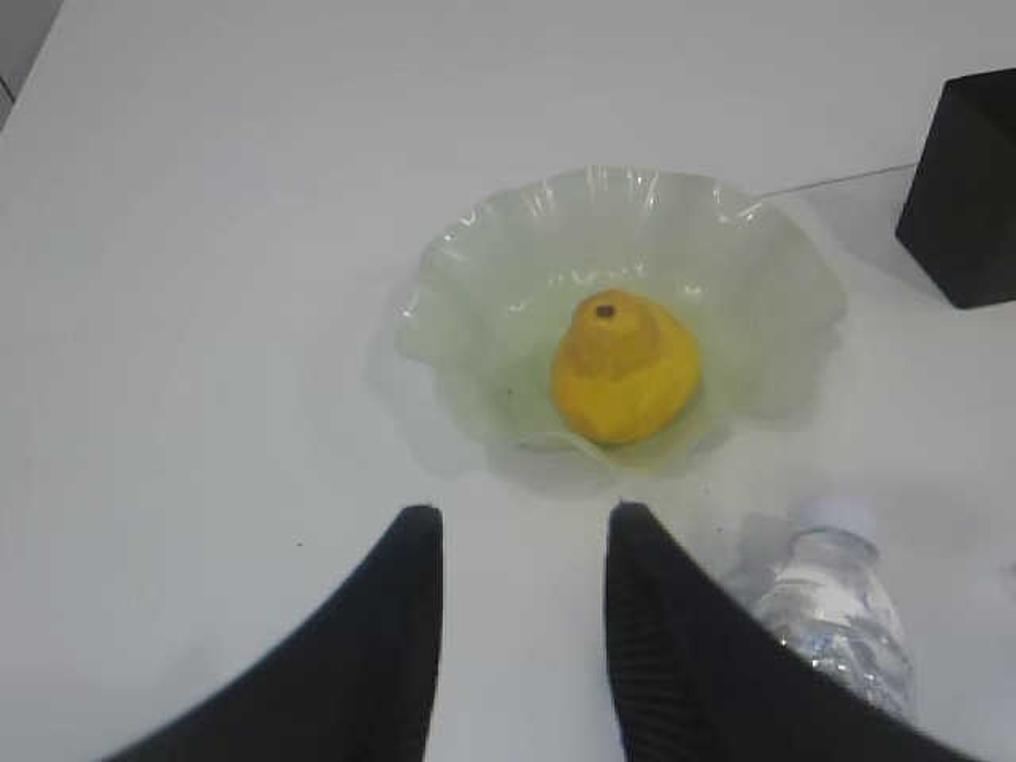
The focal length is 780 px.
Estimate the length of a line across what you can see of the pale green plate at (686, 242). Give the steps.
Real size ≈ 20.8 cm
Opposite edges: (416, 278), (825, 351)
Size in the image = sqrt((825 - 416)^2 + (351 - 278)^2) = 415 px
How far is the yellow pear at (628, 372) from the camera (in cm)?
38.1
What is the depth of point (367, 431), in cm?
42.1
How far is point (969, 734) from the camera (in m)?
0.29
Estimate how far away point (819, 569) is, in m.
0.30
